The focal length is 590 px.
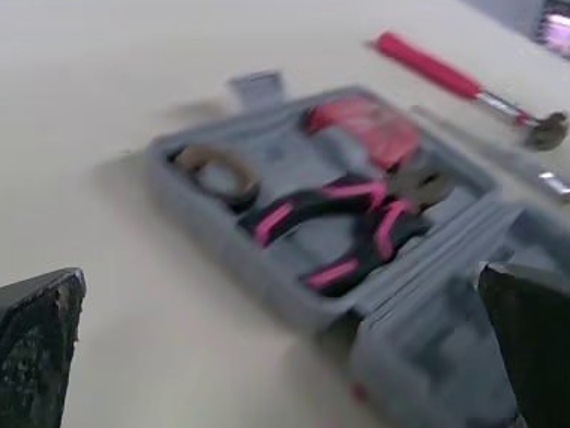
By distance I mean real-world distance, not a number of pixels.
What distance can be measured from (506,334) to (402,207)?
7.85 inches

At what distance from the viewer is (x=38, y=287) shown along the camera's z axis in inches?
3.31

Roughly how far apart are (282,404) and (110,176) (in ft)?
0.43

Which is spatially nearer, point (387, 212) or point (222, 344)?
point (222, 344)

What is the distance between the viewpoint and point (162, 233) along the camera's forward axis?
251mm

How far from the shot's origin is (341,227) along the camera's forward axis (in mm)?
280

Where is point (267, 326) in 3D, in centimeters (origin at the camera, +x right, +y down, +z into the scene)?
(-0.7, 4.4, 23.1)

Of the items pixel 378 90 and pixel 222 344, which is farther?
pixel 378 90

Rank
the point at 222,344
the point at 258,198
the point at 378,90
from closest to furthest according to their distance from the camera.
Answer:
the point at 222,344, the point at 258,198, the point at 378,90

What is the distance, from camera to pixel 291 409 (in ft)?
0.67

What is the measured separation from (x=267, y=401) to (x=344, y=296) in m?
0.05

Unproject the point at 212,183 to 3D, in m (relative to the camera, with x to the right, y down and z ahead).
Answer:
(-0.033, -0.014, 0.267)

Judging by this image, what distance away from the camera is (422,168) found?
0.34 m

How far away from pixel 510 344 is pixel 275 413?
121 millimetres

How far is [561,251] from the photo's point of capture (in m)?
0.34

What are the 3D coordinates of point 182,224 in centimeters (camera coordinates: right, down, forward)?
(-4.5, 0.5, 26.0)

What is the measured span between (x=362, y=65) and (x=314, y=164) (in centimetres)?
21.3

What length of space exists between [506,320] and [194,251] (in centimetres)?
16.8

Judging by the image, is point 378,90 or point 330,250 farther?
point 378,90

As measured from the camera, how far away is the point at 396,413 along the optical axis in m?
0.21

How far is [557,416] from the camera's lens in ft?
0.28

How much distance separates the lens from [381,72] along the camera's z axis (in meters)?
0.50

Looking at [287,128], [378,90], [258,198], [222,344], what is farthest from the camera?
[378,90]
